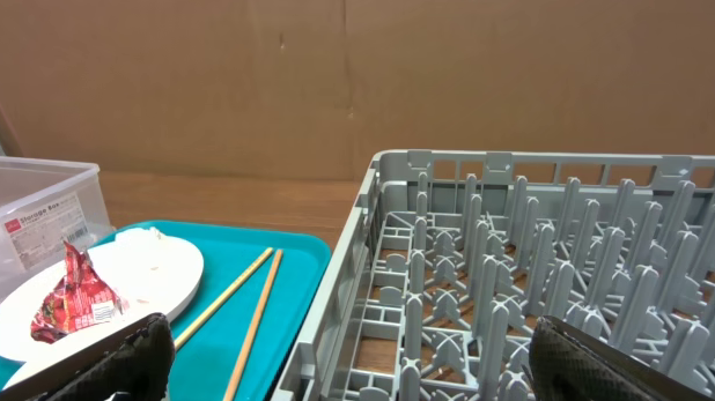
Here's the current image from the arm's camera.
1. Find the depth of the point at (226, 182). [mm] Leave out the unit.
669
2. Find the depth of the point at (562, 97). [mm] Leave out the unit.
522
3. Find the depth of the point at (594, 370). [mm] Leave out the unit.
72
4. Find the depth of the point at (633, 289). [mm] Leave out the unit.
278
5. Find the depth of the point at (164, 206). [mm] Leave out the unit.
591
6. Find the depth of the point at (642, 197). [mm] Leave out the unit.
430
